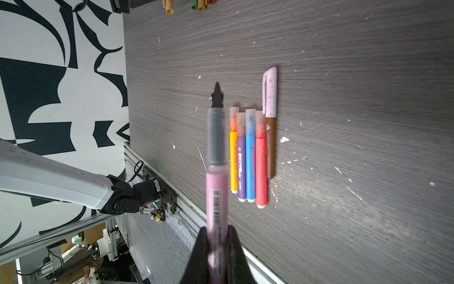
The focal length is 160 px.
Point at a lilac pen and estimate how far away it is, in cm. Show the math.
Pixel: (216, 209)
Opposite edges: (206, 183), (228, 183)
Size in the image = 228 − 206 = 22 px
True size ≈ 1.1 cm
Distance = focal length × true size ÷ size in the image = 160 × 1.1 ÷ 22 = 8.0 cm
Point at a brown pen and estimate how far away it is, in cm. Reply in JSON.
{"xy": [270, 75], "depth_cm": 19.9}
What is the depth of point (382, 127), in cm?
14.6
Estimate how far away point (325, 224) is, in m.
0.189
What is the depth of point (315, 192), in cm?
19.2
